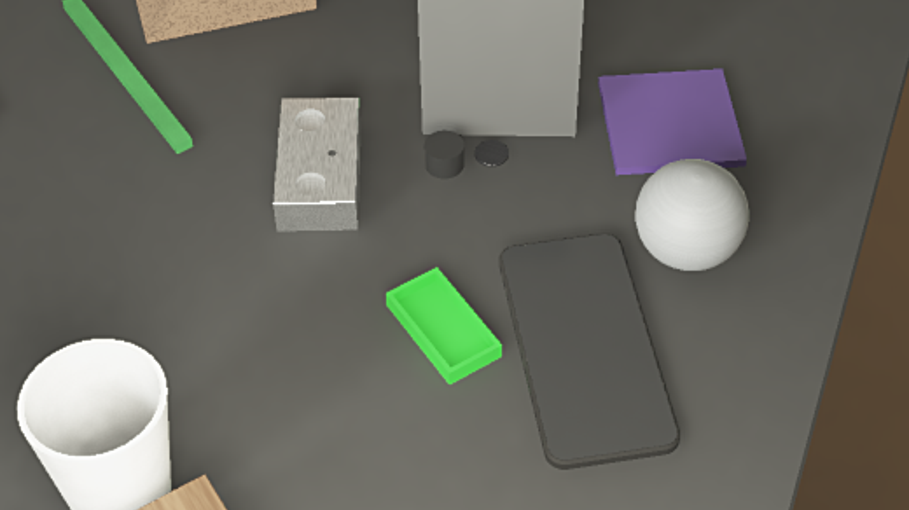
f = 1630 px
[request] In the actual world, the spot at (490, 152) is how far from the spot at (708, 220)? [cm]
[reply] 16.8 centimeters
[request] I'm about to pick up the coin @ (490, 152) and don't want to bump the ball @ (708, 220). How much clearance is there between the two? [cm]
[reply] 10.1 centimeters
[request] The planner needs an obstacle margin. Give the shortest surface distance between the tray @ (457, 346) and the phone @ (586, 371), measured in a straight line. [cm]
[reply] 1.1 centimeters
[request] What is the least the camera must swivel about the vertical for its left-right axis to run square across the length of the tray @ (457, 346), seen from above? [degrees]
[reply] 32 degrees
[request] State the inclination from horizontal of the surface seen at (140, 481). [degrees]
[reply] 83 degrees
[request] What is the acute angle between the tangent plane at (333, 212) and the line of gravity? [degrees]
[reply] 1 degree
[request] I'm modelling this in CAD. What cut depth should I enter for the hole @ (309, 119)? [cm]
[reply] 0.4 centimeters
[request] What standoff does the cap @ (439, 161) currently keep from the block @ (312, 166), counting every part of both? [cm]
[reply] 4.1 centimeters
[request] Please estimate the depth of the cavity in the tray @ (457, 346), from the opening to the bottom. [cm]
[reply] 0.8 centimeters
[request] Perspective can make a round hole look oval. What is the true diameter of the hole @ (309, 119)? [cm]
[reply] 1.9 centimeters
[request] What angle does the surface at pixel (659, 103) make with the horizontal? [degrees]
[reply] 0 degrees
